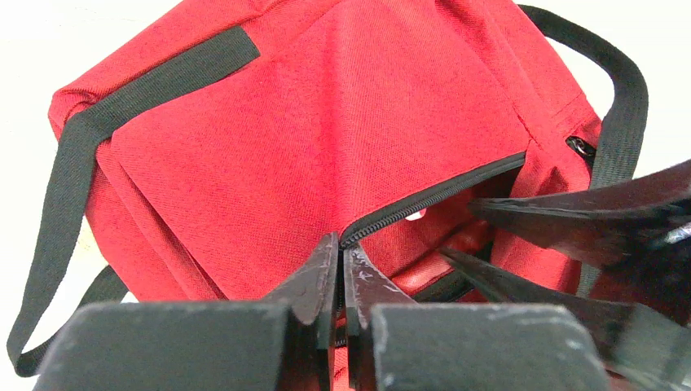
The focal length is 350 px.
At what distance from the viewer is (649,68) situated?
1.082 feet

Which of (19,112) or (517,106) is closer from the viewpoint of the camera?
(517,106)

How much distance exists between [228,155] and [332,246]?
112 mm

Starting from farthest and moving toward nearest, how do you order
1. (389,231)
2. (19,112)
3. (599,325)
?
(19,112), (389,231), (599,325)

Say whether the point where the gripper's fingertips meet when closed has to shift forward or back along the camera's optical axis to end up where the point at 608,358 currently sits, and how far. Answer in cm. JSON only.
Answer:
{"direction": "back", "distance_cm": 4.8}

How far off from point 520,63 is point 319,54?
142mm

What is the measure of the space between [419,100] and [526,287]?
4.64 inches

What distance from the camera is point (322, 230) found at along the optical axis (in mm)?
203

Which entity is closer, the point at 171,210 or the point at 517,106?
the point at 171,210

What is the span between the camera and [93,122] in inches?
8.13

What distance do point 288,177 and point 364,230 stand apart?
78 millimetres

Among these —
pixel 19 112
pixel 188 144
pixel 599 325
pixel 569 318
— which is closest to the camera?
pixel 569 318

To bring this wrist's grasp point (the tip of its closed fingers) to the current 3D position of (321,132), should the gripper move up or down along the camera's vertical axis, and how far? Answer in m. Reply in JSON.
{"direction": "up", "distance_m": 0.059}

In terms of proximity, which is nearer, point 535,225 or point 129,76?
point 535,225

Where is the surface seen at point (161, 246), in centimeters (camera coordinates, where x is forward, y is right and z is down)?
(20.6, -11.0, 2.8)

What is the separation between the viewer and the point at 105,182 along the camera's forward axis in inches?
8.55

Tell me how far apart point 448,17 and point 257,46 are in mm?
132

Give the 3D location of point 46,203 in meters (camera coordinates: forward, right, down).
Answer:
(0.216, -0.188, 0.002)

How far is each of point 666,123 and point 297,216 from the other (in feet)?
1.201

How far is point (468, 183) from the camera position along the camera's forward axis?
184mm

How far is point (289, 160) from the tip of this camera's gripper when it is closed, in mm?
79

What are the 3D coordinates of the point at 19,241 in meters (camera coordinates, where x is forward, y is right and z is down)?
(0.280, -0.264, 0.034)

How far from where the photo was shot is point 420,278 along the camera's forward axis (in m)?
0.224

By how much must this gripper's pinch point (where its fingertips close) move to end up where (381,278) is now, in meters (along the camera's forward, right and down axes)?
(-0.054, 0.012, 0.003)

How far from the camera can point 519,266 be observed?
22.7 cm

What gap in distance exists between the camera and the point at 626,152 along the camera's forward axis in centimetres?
23.3

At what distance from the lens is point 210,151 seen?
205 millimetres
